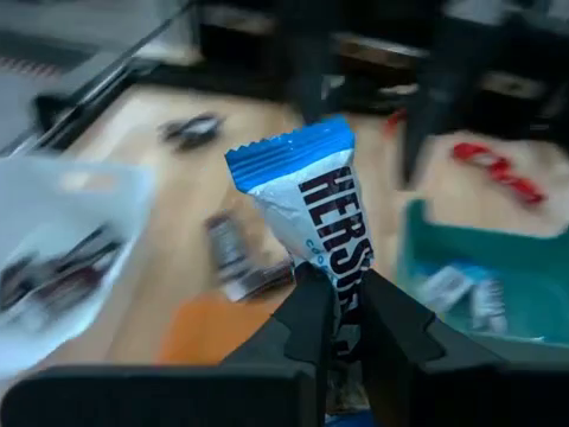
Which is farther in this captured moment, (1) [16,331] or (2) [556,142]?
(2) [556,142]

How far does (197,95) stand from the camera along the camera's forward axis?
638 millimetres

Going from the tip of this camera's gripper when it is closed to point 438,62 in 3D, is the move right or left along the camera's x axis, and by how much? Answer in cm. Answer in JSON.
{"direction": "right", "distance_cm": 4.8}

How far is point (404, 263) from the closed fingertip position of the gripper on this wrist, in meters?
0.21

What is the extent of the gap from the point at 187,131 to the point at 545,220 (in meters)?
0.48

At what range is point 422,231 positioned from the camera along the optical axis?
14.68 inches

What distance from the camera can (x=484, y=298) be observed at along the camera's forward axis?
0.34 metres

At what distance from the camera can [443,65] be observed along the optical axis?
15.7 cm

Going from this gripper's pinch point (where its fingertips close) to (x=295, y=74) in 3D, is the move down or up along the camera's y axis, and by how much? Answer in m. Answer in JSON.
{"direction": "up", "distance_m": 0.078}

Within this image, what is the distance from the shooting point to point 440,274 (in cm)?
36.0

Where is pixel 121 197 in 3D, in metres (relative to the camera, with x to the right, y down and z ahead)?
(-0.153, -0.015, 0.368)

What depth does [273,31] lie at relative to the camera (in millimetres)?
179

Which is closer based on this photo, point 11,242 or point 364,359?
point 364,359

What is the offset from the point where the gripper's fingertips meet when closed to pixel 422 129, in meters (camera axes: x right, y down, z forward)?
(0.037, -0.052, 0.036)

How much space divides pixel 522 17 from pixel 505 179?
40.3 centimetres

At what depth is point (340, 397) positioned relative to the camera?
9.7 centimetres

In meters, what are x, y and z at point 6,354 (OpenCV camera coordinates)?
(-0.208, 0.105, 0.296)

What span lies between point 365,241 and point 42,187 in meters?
0.36

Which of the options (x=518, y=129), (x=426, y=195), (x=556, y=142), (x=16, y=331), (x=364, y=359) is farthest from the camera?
(x=556, y=142)

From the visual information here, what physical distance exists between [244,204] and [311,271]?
0.35m

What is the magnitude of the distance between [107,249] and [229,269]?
0.373 ft

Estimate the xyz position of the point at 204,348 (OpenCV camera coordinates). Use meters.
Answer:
(-0.057, 0.097, 0.277)

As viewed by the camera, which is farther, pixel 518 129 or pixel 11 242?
pixel 11 242

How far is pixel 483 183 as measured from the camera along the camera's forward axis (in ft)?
1.70

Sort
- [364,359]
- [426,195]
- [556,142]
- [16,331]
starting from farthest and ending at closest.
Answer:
[556,142]
[426,195]
[16,331]
[364,359]

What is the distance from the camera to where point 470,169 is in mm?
542

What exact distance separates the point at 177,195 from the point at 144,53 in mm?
397
